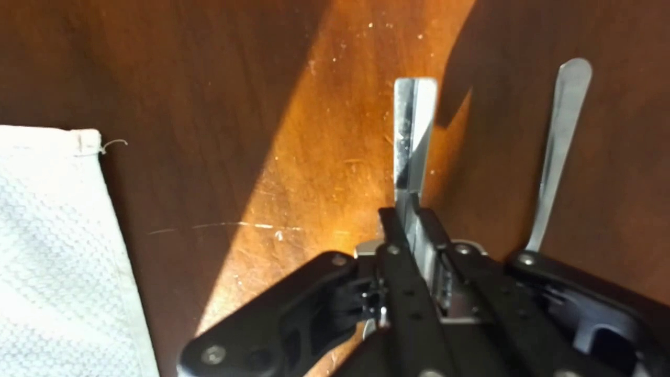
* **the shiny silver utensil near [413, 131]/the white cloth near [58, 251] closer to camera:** shiny silver utensil
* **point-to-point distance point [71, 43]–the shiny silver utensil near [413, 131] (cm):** 15
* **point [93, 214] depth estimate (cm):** 18
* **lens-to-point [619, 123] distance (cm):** 17
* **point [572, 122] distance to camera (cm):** 17
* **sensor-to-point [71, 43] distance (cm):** 17
